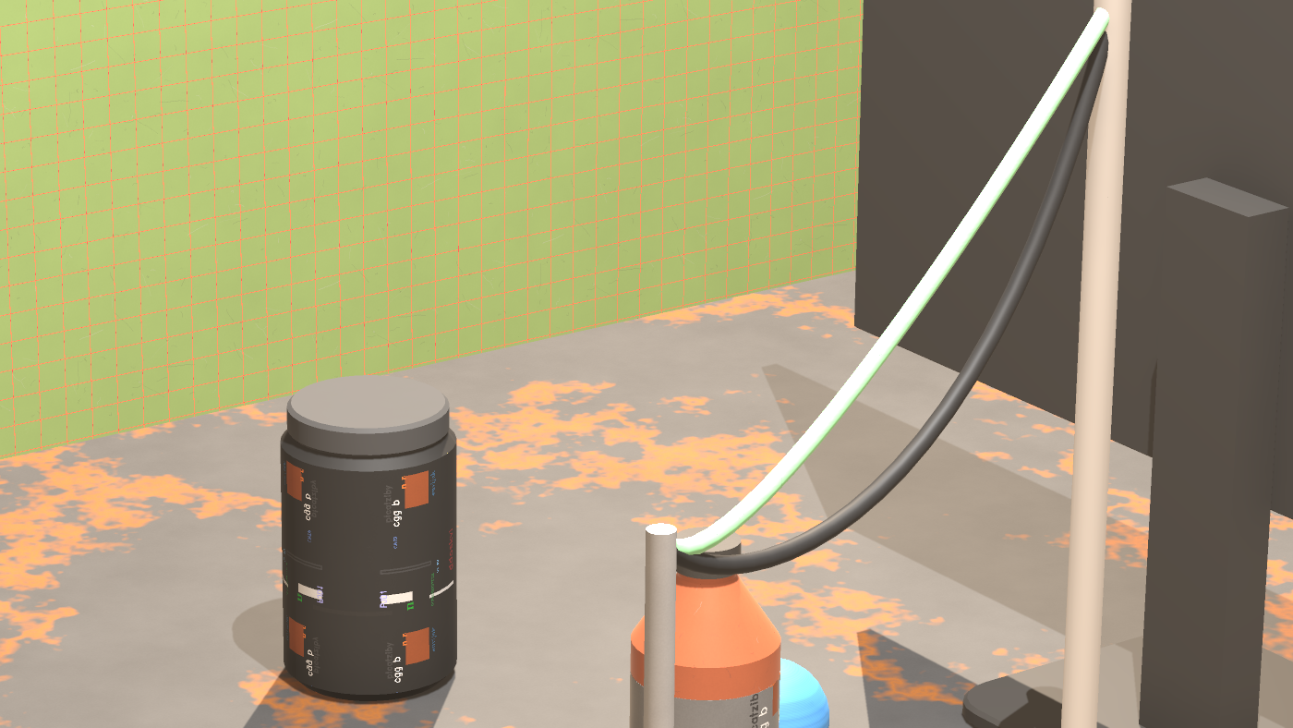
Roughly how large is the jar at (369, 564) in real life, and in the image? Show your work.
Actual size ≈ 15.9 cm
Edges: (367, 375), (371, 700)
Apparent size = sqrt((371 - 367)^2 + (700 - 375)^2) = 325 px
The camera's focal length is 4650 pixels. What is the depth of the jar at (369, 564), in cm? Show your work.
Depth = focal length * actual size / apparent size = 4650 * 15.9 / 325 = 227.5 cm
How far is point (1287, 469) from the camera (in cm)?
214.9
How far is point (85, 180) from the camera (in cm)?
265.8
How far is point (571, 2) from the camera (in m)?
2.823
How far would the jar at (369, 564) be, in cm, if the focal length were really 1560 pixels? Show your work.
Depth = focal length * actual size / apparent size = 1560 * 15.9 / 325 = 76.3 cm
